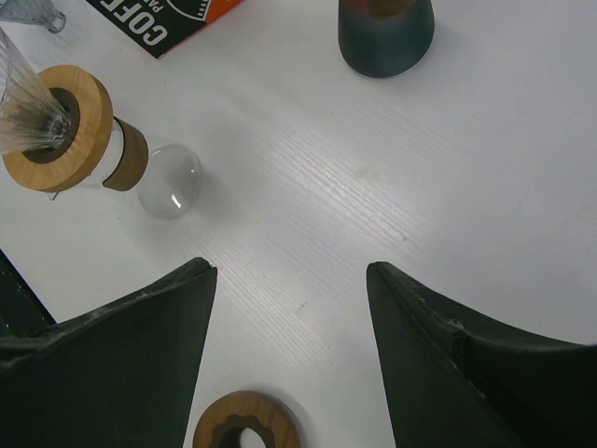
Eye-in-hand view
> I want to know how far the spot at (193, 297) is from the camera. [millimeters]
About 121mm.
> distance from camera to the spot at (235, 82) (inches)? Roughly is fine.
The depth is 16in.
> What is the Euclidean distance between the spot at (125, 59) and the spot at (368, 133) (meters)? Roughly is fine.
Somewhere around 0.33m.
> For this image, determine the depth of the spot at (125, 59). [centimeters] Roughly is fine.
Somewhere near 46cm.
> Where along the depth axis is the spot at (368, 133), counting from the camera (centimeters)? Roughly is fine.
It's roughly 35cm from the lens.
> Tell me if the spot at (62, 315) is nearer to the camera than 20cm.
no
